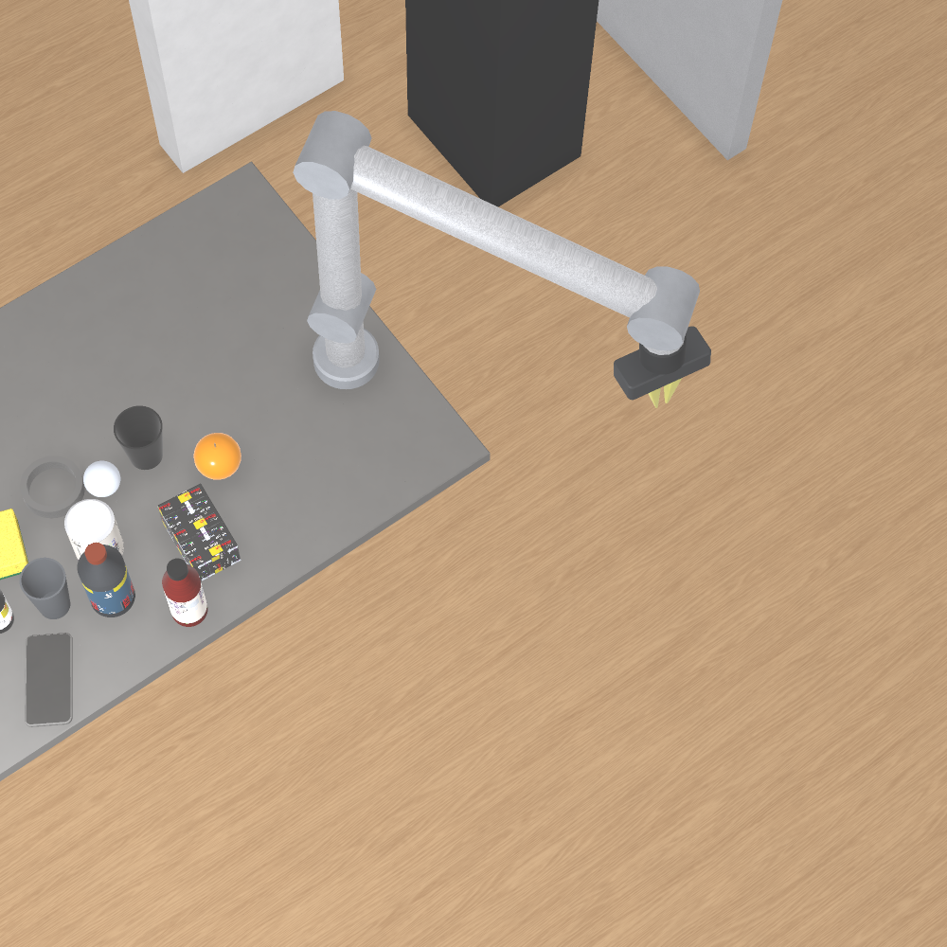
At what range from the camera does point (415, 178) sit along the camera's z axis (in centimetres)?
267.5

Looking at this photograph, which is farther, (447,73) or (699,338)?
(447,73)

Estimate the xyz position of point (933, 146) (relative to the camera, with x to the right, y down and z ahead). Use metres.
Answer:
(1.028, -0.732, 4.448)

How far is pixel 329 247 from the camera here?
2.840 meters

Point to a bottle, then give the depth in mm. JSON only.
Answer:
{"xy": [184, 593], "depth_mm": 2895}

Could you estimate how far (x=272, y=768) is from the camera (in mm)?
3801

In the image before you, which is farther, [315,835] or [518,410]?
[518,410]

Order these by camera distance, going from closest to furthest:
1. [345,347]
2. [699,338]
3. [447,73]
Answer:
[699,338] → [345,347] → [447,73]

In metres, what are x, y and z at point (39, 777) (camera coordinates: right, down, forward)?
(-0.827, 0.578, 3.786)

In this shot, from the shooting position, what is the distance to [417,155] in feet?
14.476

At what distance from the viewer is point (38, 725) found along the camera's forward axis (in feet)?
9.605

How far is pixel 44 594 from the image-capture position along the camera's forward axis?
3.016m

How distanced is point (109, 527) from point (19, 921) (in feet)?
3.529

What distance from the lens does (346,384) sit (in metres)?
3.162

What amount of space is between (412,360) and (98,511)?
57.5 centimetres

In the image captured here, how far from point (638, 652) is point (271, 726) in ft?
2.403

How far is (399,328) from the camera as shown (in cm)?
422.2

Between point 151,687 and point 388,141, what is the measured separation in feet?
4.454
